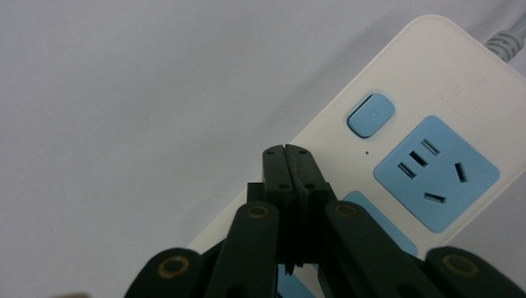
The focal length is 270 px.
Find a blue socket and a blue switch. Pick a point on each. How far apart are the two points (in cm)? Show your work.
Blue socket: at (436, 171), depth ~ 10.4 cm
Blue switch: at (371, 114), depth ~ 10.8 cm
Difference in the image plane ~ 3.3 cm
Depth difference = 10.8 - 10.4 = 0.4 cm
Straight-line distance = sqrt(difference in the image plane**2 + depth difference**2) = sqrt(3.3**2 + 0.4**2) = 3.3 cm
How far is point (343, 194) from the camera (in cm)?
10.8
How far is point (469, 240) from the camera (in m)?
0.13
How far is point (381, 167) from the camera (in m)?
0.11
